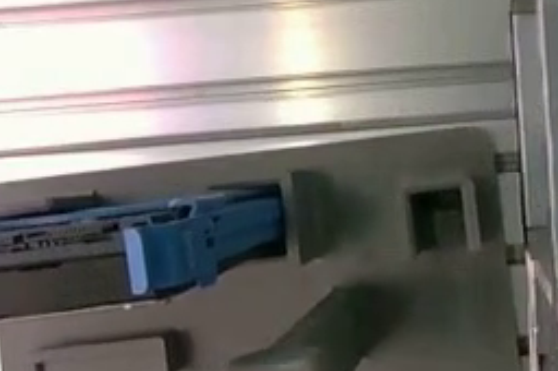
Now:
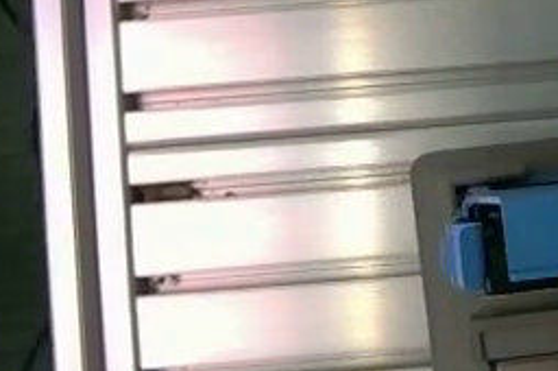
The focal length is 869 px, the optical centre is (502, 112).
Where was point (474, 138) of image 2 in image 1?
[59, 166]
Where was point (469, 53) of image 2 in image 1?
[58, 81]
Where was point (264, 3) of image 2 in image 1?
out of view
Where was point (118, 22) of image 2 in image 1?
out of view
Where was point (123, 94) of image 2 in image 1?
out of view
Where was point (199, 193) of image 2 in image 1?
out of view
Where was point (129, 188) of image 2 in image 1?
out of view
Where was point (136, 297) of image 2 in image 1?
out of view
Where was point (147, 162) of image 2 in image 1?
out of view
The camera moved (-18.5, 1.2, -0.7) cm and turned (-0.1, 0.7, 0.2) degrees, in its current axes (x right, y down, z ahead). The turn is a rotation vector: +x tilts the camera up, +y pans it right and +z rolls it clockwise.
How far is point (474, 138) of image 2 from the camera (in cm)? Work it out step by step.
Match in image 1: (59, 166)
Lens distortion: small
Without the rotation = (59, 166) rotated by (0.1, -0.7, -0.2) degrees = (46, 166)
Disparity in x = 46 − 474 = -428 px
Pixels from centre = 46 − 502 = -456 px
Depth = (focal length × move right − pixels from centre × move ahead) ÷ disparity = (869 × (-18.5) − (-456) × (-0.7)) ÷ (-428) = (-16076.5 − 319.2) ÷ (-428) = -16395.7 ÷ (-428) = 38.3 cm
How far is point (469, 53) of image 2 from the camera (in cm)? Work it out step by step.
Match in image 1: (58, 81)
Lens distortion: small
Without the rotation = (58, 81) rotated by (0.1, -0.7, -0.2) degrees = (44, 81)
Disparity in x = 44 − 469 = -425 px
Pixels from centre = 44 − 502 = -458 px
Depth = (focal length × move right − pixels from centre × move ahead) ÷ disparity = (869 × (-18.5) − (-458) × (-0.7)) ÷ (-425) = (-16076.5 − 320.6) ÷ (-425) = -16397.1 ÷ (-425) = 38.6 cm
